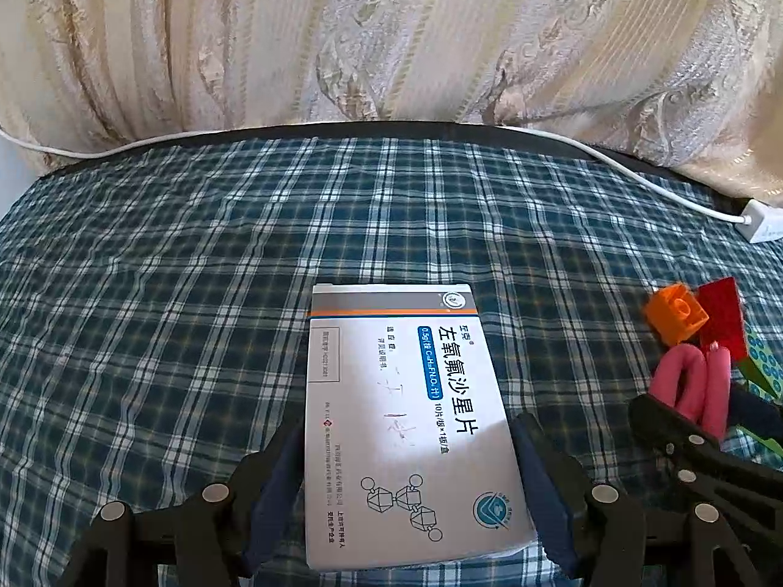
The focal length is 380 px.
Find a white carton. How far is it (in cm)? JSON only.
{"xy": [412, 474], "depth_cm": 9.8}
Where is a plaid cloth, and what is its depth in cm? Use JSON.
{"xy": [117, 344], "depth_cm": 16.9}
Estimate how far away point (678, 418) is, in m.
0.12
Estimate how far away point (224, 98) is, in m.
0.32
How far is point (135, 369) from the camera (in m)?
0.16
